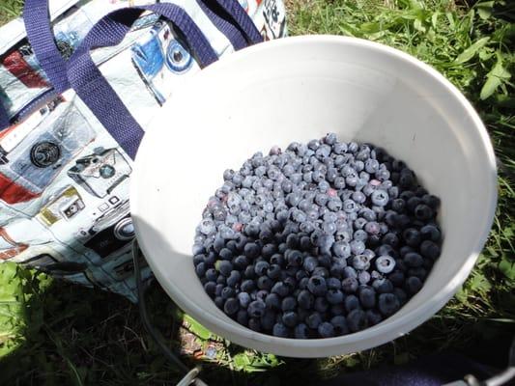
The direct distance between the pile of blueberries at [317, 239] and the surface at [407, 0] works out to 319 millimetres.
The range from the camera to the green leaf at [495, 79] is 673 millimetres.
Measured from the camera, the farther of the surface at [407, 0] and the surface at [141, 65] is the surface at [407, 0].
